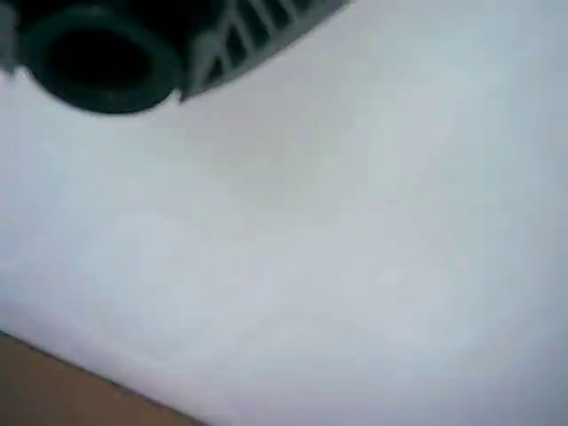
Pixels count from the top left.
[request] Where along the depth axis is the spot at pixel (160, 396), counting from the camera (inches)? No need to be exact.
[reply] 8
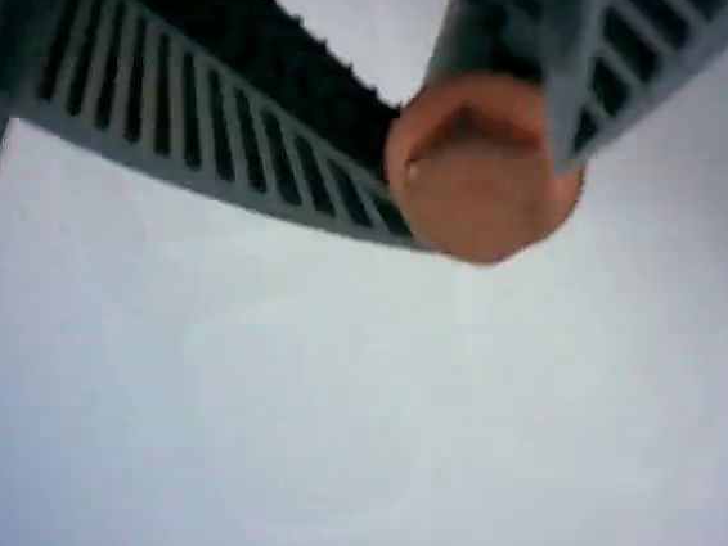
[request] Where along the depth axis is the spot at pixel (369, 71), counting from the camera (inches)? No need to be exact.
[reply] 10
